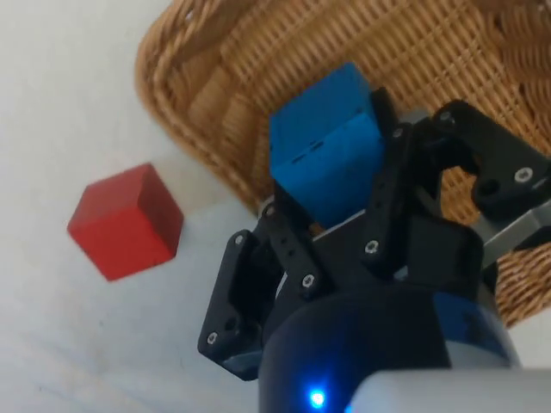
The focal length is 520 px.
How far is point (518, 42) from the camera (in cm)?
28.4
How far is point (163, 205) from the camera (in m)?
0.347
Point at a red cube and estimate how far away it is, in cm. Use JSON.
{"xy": [126, 219], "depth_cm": 31.6}
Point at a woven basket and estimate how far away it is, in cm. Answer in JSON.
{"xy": [220, 64], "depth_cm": 29.9}
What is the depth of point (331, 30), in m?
0.294
